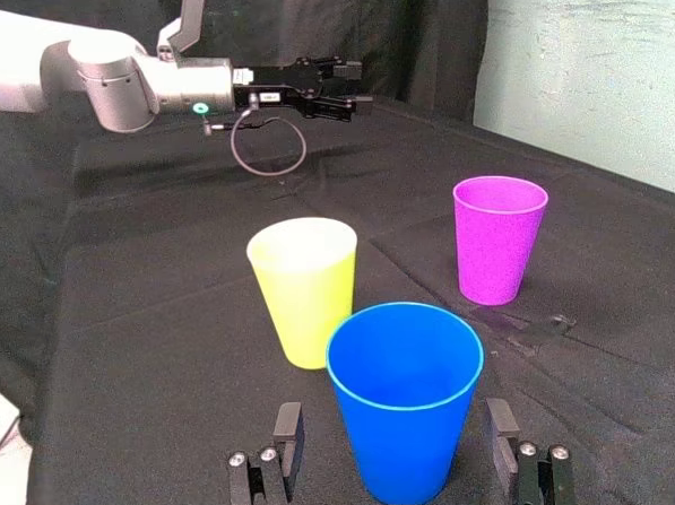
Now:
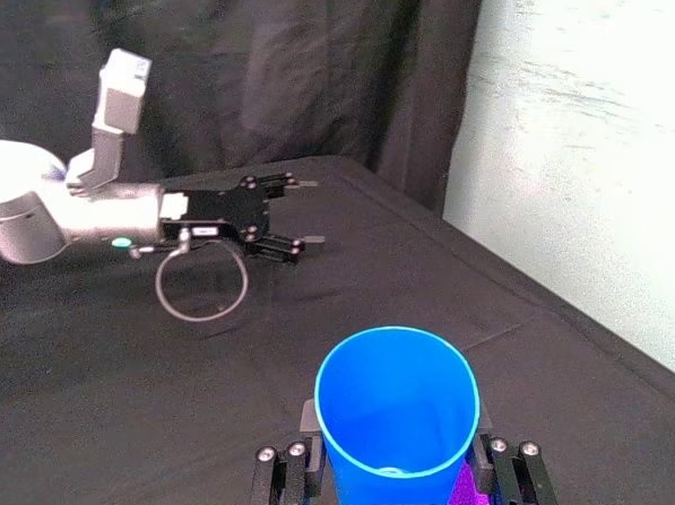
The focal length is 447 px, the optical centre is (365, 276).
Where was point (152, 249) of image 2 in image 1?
[222, 126]
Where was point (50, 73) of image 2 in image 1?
[115, 18]
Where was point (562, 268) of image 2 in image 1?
hidden
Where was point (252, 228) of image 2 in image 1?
[310, 90]
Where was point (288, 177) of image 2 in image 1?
[337, 59]
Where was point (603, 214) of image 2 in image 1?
[626, 116]
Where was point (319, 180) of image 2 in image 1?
hidden
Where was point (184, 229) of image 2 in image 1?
[253, 94]
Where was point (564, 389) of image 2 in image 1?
[594, 214]
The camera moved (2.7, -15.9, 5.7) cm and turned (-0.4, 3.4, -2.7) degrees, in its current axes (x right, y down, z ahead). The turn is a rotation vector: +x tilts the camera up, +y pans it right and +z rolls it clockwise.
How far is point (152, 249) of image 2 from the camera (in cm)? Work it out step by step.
Same point in image 1: (222, 126)
Lens distortion: small
Corrected for the turn = (222, 126) rotated by (0.4, -3.4, 2.7) degrees = (199, 112)
Shift in y = 112 − 249 = -137 px
Pixels from centre = 112 − 276 = -164 px
Depth = (focal length × move down − pixels from centre × move ahead) / shift = (447 × (-15.9) − (-164) × 5.7) / (-137) = (-7107.3 − (-934.8)) / (-137) = -6172.5 / (-137) = 45.1 cm
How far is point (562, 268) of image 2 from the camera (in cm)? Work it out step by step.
Same point in image 1: hidden, so can't triangulate
Depth by eye ≈ 83.1 cm
